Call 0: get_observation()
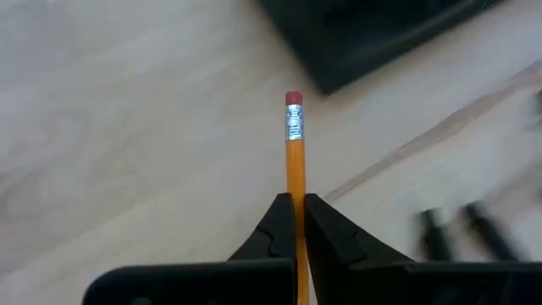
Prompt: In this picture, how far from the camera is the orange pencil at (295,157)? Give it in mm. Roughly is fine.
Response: 104

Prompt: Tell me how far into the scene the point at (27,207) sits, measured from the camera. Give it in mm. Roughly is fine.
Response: 144

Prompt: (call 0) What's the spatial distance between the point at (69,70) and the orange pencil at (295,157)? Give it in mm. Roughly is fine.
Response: 157

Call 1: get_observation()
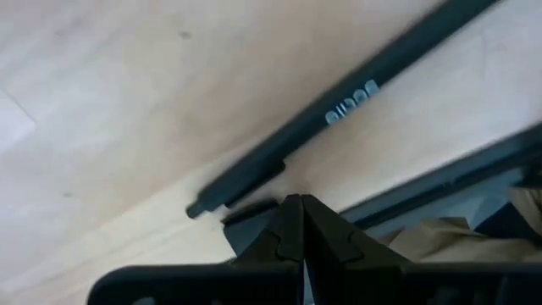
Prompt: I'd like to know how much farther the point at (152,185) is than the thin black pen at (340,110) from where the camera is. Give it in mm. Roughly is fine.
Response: 27

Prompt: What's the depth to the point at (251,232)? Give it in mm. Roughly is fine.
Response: 118

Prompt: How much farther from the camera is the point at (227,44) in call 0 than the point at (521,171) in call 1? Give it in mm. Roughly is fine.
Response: 88

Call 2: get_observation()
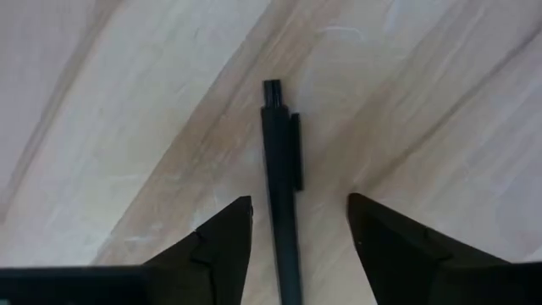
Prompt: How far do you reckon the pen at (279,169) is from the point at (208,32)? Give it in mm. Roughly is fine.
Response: 58

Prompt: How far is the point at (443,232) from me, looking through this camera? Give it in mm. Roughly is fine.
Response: 117

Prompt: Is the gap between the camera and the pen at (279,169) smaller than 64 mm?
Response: No.

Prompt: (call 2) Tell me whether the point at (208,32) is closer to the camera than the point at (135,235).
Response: Yes.

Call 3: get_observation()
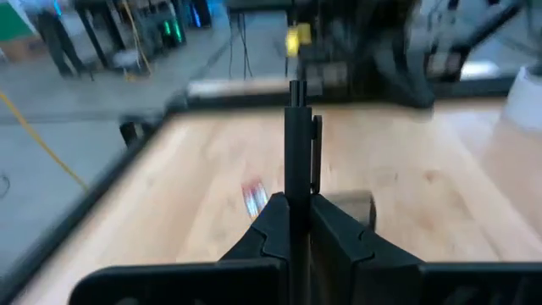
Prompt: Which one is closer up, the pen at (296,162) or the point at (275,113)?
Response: pen at (296,162)

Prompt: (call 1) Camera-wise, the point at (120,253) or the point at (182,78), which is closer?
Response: point at (182,78)

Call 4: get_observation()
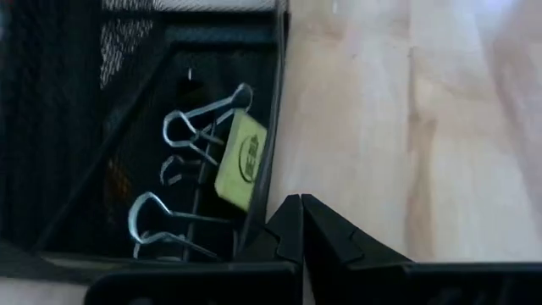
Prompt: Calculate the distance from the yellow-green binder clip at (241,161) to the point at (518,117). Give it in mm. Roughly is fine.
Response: 156

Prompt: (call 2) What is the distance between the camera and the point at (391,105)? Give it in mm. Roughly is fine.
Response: 102

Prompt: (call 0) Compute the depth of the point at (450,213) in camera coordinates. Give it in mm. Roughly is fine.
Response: 166

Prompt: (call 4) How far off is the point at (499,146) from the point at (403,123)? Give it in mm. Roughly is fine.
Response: 47

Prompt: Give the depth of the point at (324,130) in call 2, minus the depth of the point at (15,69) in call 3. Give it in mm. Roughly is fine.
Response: -4541

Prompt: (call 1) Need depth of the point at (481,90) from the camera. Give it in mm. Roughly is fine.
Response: 89

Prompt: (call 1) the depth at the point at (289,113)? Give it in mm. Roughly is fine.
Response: 100

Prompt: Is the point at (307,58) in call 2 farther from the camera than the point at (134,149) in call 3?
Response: No.

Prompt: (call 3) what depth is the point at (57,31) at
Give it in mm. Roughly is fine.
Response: 3634

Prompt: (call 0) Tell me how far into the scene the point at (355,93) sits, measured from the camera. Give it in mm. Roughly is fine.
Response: 182

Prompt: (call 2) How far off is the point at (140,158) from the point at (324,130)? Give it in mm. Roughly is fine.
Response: 80

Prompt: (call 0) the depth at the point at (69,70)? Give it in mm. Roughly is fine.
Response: 167

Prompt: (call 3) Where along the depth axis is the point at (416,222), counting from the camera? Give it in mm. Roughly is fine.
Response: 308

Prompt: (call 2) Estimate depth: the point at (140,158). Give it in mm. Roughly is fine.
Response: 119

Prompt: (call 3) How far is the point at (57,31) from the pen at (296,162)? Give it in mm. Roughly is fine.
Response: 4865

